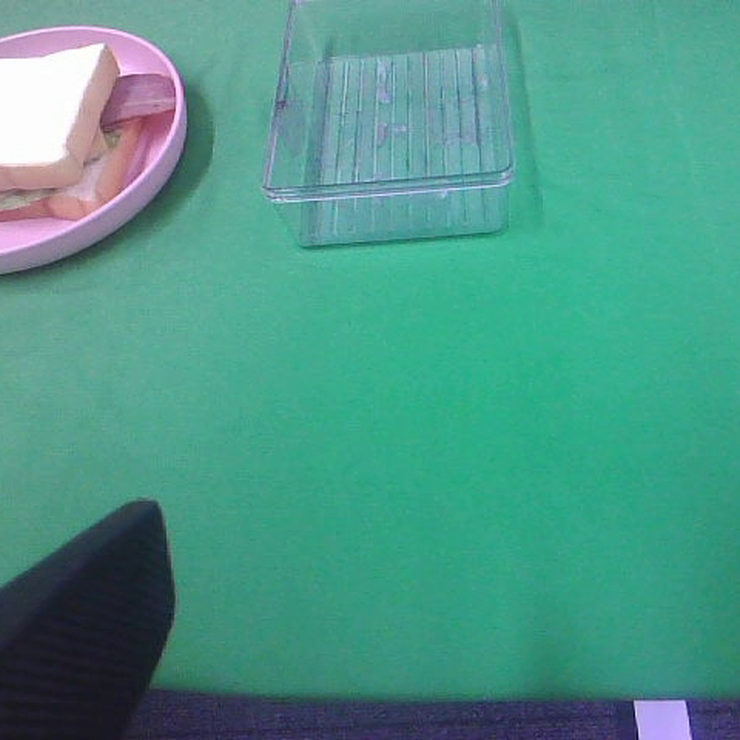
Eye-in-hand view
### how much further forward from fingertips to the bread slice at (26,114)
Measure in inches. Roughly is fine.
15

### Which way should you move, and how far in each direction, so you point directly at the bread slice at (26,114) (inches)? Roughly is fine. Use signs: + is right and down.
[-9, -1]

